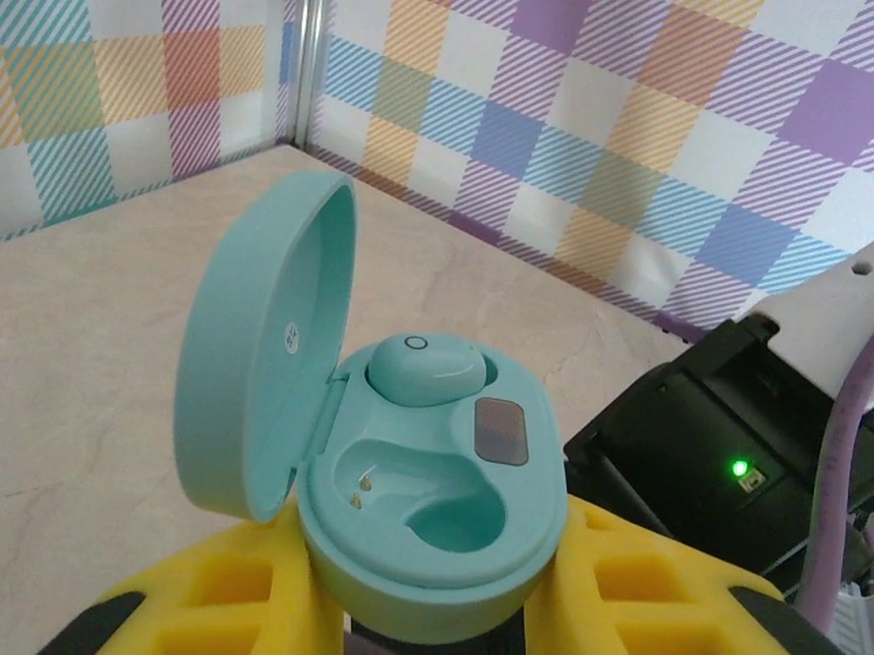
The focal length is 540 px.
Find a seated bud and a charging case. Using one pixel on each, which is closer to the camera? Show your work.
Seated bud: at (426, 369), depth ~ 9.0 cm
Charging case: at (525, 526), depth ~ 6.9 cm
Compare the depths: 6.9 < 9.0
Answer: charging case
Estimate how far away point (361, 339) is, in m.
0.552
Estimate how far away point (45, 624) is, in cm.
30.4
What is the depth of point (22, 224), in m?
0.558
